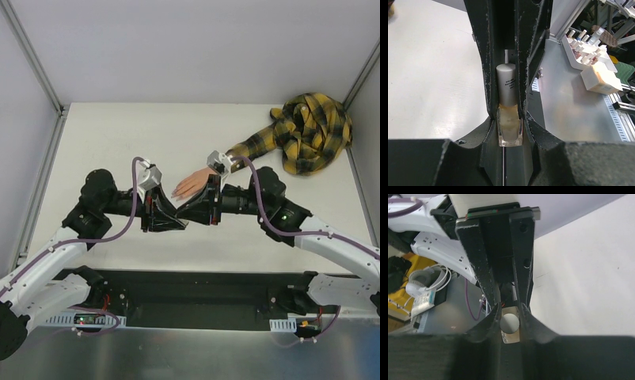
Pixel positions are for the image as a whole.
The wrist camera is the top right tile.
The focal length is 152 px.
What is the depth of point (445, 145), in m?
0.035
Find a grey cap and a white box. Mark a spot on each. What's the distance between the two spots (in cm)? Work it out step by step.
Grey cap: at (506, 87), depth ≈ 10.8 cm
White box: at (599, 79), depth ≈ 60.0 cm
Difference across the image ≈ 35.9 cm
Depth difference = 60.0 − 10.8 = 49.2 cm
Total distance = √(difference across the image² + depth difference²) = √(35.9² + 49.2²) = 60.9 cm
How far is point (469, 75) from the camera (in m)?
0.470
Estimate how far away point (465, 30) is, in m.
0.577
